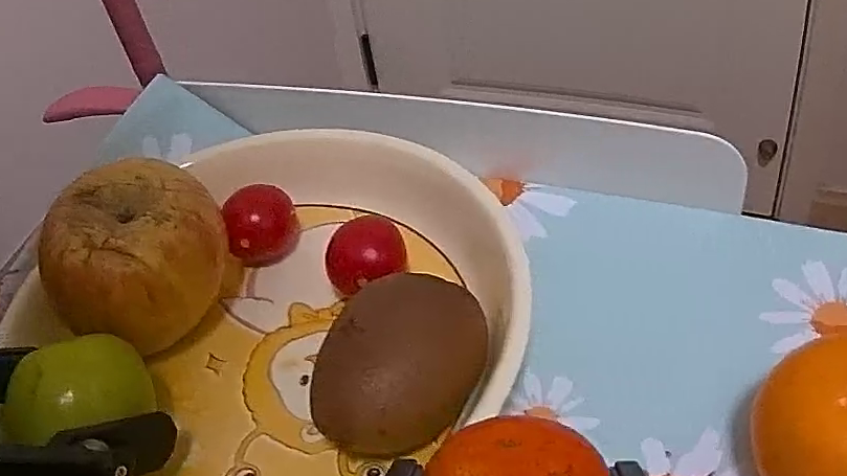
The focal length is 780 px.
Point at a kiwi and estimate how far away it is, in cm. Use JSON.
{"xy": [403, 356], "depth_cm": 22.8}
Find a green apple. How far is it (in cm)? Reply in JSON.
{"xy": [89, 380], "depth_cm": 21.1}
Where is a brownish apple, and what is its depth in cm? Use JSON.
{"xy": [130, 243], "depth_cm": 23.8}
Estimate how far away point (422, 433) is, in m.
0.225
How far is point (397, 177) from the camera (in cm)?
30.9
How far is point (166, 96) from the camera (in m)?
0.336
